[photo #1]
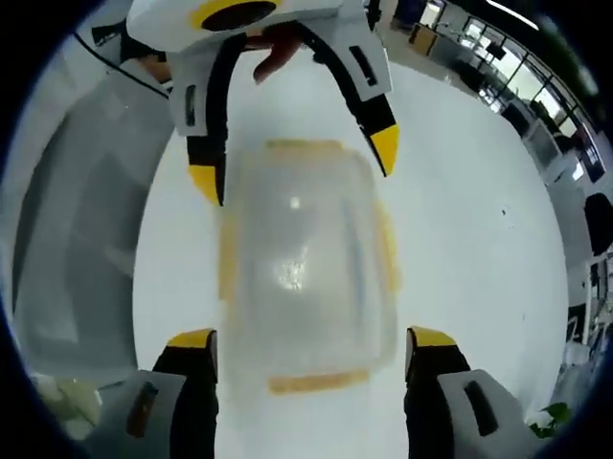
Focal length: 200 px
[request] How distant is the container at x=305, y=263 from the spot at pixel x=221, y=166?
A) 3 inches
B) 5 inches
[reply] B)
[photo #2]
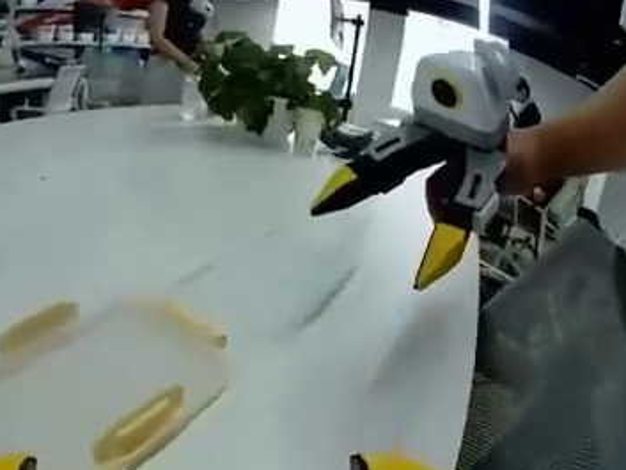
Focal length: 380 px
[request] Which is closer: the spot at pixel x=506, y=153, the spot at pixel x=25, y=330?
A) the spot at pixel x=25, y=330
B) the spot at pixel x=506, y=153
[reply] A)
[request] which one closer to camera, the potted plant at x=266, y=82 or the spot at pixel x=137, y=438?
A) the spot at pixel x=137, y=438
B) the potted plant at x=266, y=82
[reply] A)
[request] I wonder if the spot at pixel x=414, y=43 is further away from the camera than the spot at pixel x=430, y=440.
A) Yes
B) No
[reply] A)
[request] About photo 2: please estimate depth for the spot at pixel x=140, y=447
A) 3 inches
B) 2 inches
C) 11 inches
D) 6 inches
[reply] D)
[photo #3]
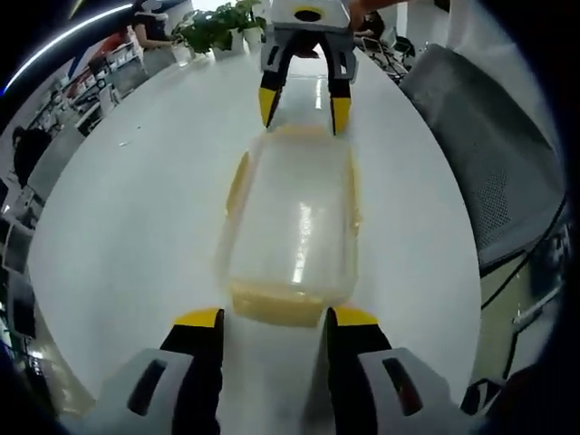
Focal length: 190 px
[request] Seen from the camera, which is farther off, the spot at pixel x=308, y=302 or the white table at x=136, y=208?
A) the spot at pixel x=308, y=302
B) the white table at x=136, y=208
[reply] B)
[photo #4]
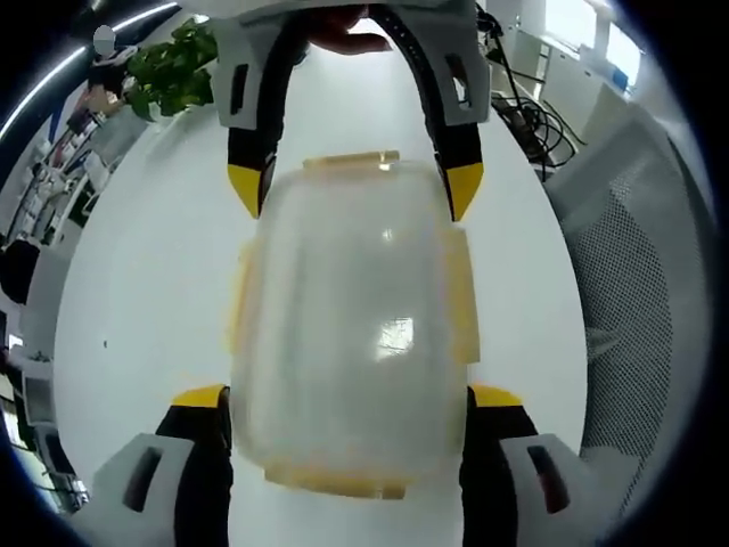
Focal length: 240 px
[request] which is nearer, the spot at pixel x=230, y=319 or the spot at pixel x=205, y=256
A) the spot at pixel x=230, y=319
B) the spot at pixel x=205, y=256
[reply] A)
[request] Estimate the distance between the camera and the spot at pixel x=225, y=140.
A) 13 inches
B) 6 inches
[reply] A)
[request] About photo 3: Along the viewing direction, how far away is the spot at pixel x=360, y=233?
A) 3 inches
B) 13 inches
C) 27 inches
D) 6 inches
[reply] D)
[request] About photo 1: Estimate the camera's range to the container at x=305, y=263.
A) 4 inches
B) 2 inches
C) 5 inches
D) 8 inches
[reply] D)
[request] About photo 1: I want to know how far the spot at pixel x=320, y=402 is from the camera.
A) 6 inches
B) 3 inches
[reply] A)
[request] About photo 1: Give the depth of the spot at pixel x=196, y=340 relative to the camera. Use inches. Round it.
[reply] 3 inches
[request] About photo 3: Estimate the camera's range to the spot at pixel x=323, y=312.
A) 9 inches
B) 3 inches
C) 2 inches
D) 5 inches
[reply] D)
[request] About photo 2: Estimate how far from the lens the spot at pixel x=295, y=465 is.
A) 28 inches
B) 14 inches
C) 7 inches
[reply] C)
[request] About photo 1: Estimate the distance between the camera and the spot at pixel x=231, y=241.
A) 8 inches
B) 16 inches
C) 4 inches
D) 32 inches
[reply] A)
